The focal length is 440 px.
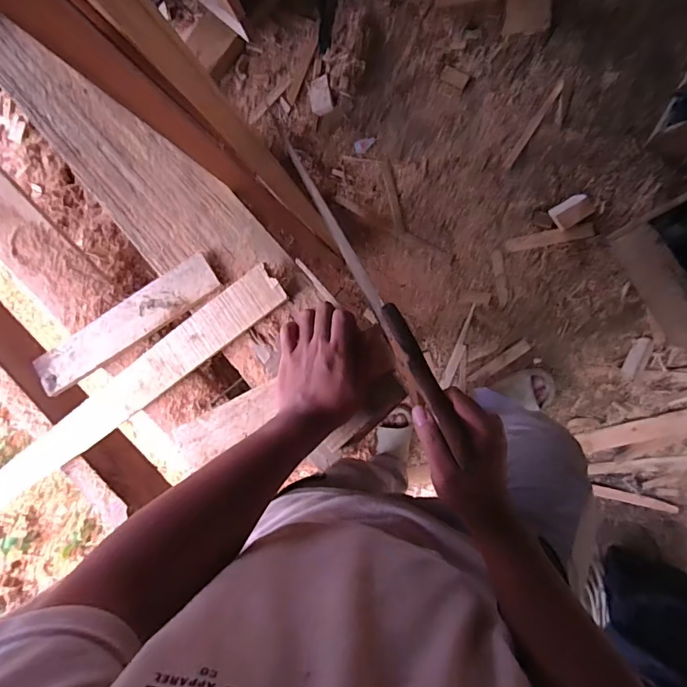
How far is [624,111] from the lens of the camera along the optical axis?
1146 mm

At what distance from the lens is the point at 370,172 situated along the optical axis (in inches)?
49.85

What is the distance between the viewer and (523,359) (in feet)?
3.937

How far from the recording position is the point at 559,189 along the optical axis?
1174mm

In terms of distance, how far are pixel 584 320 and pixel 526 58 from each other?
0.735m

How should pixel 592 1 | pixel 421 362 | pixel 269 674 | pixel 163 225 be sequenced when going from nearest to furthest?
1. pixel 269 674
2. pixel 421 362
3. pixel 163 225
4. pixel 592 1

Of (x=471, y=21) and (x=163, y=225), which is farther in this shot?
(x=471, y=21)

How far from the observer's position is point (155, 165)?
63.2 centimetres

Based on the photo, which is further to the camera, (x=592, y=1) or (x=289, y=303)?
(x=592, y=1)

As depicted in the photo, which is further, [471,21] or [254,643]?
[471,21]

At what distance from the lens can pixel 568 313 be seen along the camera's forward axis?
117.3 centimetres

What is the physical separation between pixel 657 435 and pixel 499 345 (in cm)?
45.3

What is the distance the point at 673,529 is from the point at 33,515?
2363 mm

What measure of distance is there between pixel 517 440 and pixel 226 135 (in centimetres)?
60.1

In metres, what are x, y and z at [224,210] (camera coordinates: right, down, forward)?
(-0.164, -0.183, 0.607)

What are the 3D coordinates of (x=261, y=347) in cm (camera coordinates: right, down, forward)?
(-10.4, 0.5, 56.2)

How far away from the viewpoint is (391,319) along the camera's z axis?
0.430 m

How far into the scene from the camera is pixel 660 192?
112.2cm

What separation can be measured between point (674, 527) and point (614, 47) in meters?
1.266

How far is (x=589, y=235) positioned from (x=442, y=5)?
2.485 feet

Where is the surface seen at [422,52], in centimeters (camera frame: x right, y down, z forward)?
(22.3, -82.3, 123.0)

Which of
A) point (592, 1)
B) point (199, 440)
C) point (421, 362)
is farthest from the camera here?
point (592, 1)

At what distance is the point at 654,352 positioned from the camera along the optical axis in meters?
1.126
